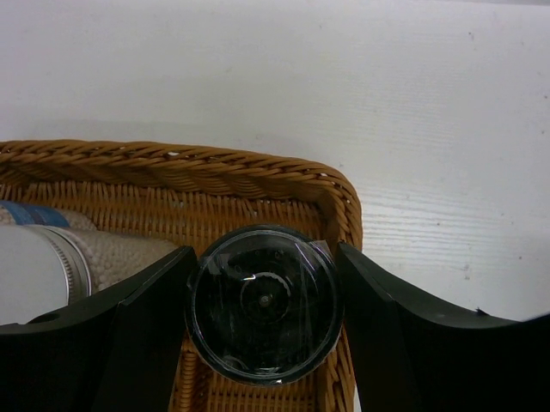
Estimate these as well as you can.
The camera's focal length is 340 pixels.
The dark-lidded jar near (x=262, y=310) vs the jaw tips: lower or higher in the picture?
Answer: lower
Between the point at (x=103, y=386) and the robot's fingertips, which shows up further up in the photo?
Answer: the robot's fingertips
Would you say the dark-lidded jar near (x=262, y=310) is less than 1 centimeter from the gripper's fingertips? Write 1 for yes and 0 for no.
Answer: 0
